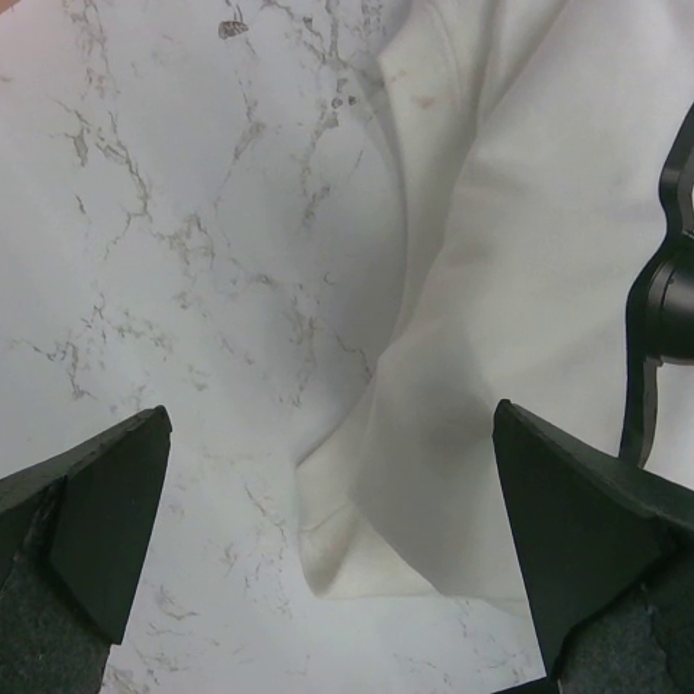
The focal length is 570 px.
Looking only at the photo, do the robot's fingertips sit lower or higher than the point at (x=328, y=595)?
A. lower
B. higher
B.

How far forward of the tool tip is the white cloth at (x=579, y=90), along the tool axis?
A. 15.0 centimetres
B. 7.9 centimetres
B.

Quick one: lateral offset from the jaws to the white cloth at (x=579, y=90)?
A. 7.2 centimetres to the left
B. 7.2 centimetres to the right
B.

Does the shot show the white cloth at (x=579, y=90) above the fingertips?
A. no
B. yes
B.

